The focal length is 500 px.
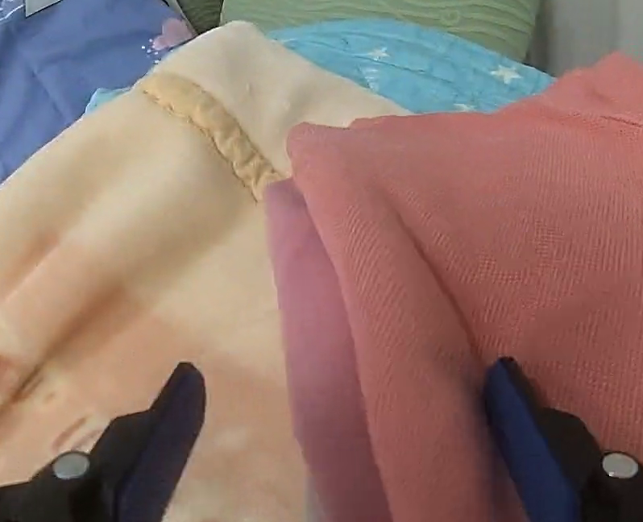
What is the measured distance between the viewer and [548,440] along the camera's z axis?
0.071 meters

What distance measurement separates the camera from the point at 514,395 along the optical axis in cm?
8.3

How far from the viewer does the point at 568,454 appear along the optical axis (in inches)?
2.64

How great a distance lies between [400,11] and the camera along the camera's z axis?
45.1 centimetres

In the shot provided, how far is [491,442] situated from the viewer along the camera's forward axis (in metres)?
0.086

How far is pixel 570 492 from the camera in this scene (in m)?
0.060

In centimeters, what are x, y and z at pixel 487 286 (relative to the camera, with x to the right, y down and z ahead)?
(3.8, 0.6, 10.7)

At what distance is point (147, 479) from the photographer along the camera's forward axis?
0.072 meters

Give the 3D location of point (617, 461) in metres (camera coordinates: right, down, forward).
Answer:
(0.047, 0.033, 0.063)

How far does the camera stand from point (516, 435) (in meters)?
0.079

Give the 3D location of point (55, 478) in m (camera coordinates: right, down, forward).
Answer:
(-0.040, 0.033, 0.061)

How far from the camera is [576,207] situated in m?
0.112
